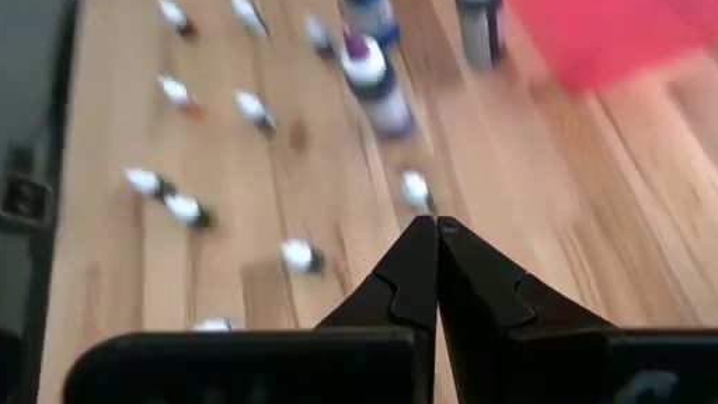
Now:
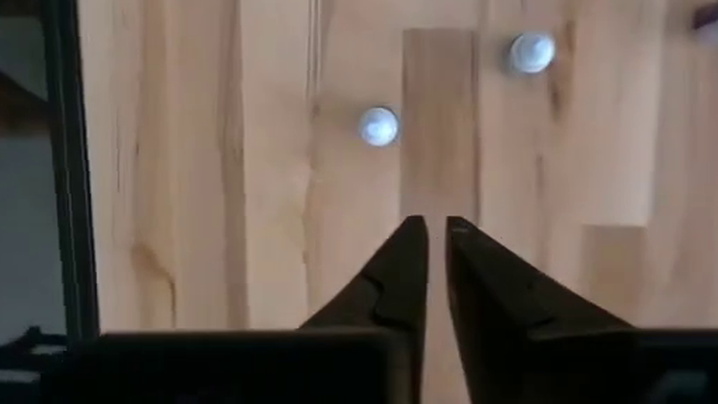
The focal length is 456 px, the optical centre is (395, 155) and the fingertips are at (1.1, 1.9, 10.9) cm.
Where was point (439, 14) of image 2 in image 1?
[259, 252]
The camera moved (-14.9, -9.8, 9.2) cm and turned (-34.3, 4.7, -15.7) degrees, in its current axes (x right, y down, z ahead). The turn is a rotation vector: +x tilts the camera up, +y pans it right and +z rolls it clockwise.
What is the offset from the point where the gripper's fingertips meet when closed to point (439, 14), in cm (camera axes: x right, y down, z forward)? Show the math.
Same point in image 1: (259, 252)
Lens distortion: small
Corrected for the turn = (259, 252) rotated by (34.3, -4.7, 15.7) degrees = (220, -83)
Parallax in x = 220 - 439 = -219 px
Pixels from centre = 220 - 395 = -175 px
Depth = (focal length * move right - pixels from centre * move ahead) / parallax = (456 * (-14.9) - (-175) * 9.2) / (-219) = (-6794.4 - (-1610)) / (-219) = -5184.4 / (-219) = 23.7 cm
Right of the camera = (x - centre x) * depth / focal length = (439 - 395) * 23.7 / 456 = 2.3 cm
Down from the camera = (y - centre y) * depth / focal length = (14 - 155) * 23.7 / 456 = -7.3 cm
Offset = (right, down, depth) - fingertips = (2.3, -7.3, 23.7) - (1.1, 1.9, 10.9) = (1.2, -9.2, 12.8) cm
If I closed now, would that point be between the fingertips? no
